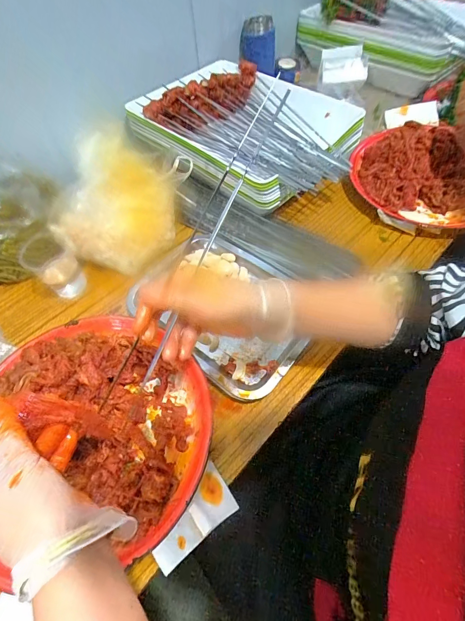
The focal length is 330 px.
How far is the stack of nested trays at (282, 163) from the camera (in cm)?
60.7
